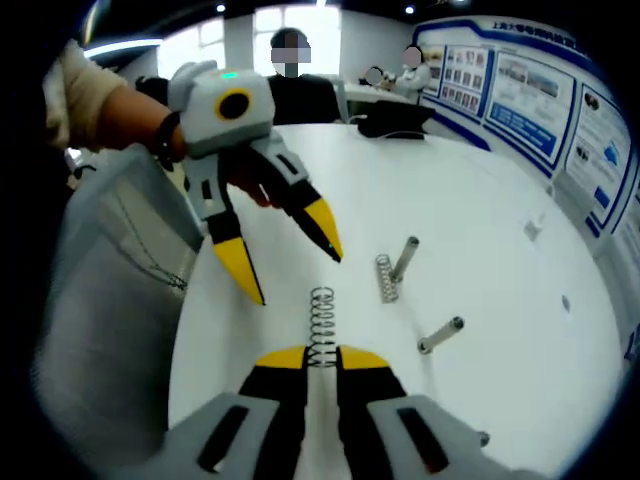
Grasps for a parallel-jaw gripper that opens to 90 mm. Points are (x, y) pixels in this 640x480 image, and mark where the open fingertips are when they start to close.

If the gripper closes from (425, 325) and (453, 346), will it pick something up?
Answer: Yes

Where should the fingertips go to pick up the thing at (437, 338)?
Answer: [[409, 343], [464, 330]]

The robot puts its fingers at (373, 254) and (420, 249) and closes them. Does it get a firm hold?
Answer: Yes

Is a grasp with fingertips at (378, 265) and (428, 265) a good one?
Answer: Yes

